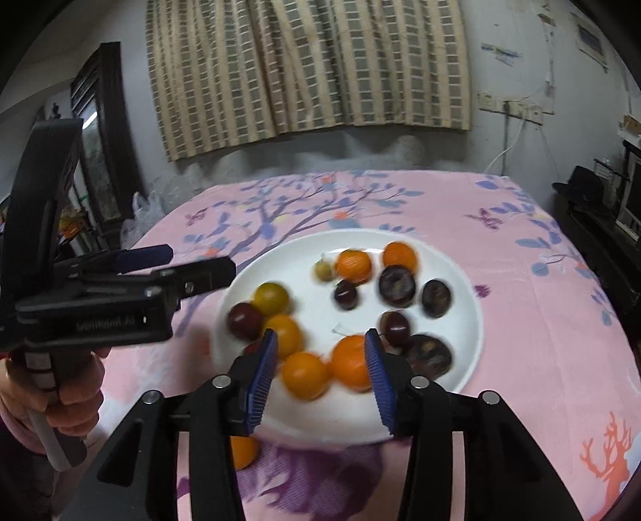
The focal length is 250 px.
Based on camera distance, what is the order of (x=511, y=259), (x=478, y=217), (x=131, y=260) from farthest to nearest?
1. (x=478, y=217)
2. (x=511, y=259)
3. (x=131, y=260)

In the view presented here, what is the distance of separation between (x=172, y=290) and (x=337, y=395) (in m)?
0.148

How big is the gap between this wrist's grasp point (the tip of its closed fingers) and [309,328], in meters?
0.115

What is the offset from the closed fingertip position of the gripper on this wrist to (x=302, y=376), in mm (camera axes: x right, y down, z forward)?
(-15, 37, 36)

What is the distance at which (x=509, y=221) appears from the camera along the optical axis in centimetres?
34.0

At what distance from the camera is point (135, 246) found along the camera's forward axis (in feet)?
1.501

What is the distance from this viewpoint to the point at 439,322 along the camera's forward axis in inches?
8.58

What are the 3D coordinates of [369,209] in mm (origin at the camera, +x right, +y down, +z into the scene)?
(84, -112, 420)

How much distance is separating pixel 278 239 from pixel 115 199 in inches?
59.29

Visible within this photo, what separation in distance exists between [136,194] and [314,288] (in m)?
1.388

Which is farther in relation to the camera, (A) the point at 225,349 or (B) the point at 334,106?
(B) the point at 334,106

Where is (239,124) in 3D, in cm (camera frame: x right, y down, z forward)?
(-34.4, -61.6, 85.1)

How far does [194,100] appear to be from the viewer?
835 mm

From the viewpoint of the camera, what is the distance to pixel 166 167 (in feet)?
3.828

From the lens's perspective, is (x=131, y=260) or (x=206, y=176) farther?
(x=206, y=176)

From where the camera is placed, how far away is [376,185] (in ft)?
1.656

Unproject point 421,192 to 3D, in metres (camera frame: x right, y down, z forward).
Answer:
(0.205, -0.167, 0.461)

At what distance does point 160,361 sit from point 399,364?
0.262 meters

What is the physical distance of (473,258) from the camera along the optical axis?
286 mm

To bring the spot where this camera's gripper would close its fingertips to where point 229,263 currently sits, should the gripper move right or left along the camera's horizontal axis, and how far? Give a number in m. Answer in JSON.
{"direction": "left", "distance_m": 0.054}

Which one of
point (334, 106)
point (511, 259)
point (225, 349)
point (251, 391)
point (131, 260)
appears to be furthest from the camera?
point (334, 106)

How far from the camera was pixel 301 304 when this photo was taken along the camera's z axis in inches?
10.52

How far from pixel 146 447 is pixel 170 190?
1.273m

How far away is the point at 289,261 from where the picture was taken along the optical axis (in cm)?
30.8

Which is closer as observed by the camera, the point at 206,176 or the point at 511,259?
the point at 511,259

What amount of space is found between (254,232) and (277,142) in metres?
0.774

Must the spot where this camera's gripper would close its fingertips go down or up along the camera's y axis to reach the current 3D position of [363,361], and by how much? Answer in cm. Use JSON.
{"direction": "down", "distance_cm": 2.6}
